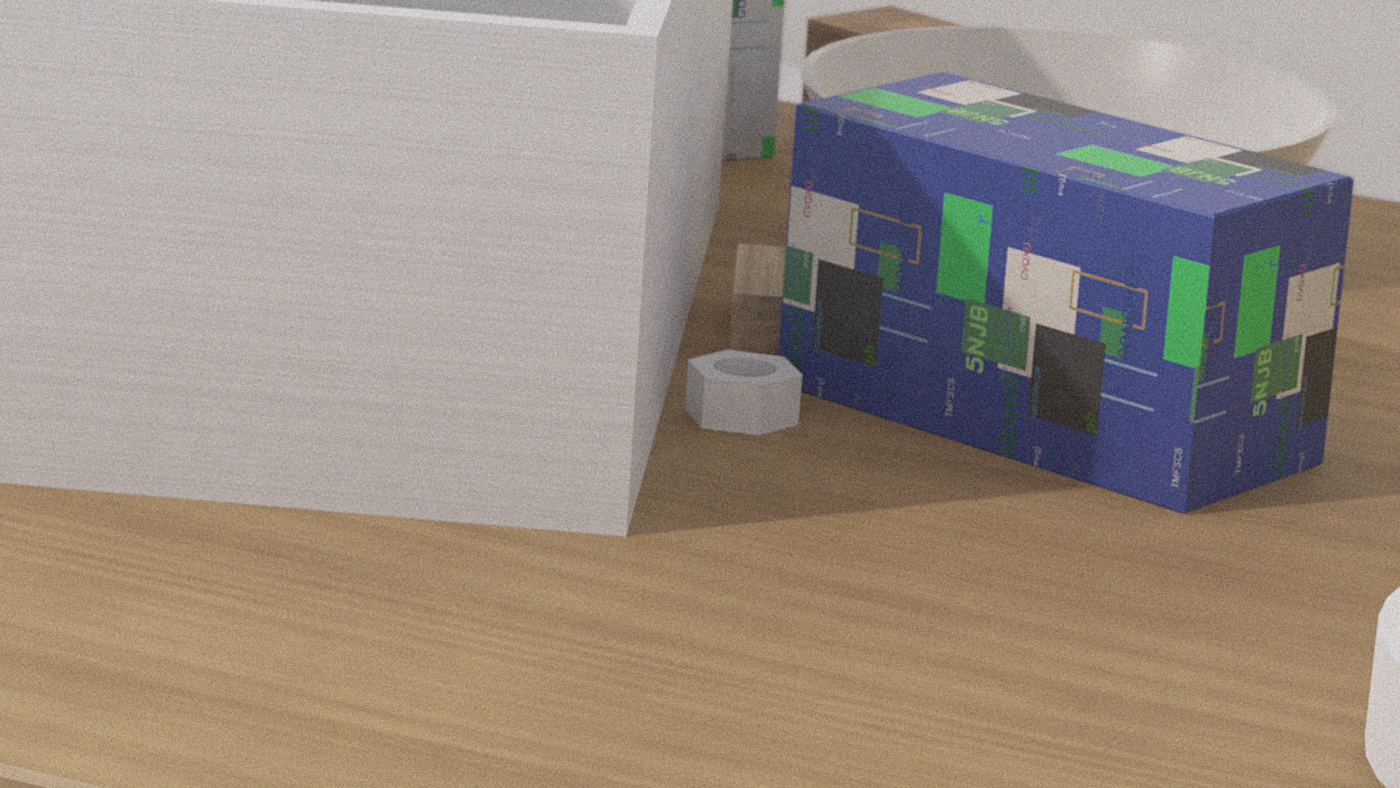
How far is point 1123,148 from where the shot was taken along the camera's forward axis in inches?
45.18

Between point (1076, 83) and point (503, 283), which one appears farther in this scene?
point (1076, 83)

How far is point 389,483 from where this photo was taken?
1075 mm

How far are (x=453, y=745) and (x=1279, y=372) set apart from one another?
0.28 m

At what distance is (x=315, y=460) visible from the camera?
1.07m

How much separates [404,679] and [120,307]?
14.0cm

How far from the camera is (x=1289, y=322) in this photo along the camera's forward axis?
112.9 cm

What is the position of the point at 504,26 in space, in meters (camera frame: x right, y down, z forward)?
(-0.044, -0.083, 1.040)

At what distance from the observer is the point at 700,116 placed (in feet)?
4.04

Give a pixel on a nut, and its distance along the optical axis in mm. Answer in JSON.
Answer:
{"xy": [743, 392], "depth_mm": 1150}

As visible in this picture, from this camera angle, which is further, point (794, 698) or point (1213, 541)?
point (1213, 541)

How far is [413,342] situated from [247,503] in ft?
0.19

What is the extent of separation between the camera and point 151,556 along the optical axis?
1.04 m

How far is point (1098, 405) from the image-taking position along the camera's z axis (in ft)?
3.69

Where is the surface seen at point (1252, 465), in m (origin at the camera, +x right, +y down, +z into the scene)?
(0.136, 0.018, 1.133)

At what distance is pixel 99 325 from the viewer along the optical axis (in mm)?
1069

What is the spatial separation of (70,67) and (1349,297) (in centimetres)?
42.1

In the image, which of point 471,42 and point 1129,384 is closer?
point 471,42
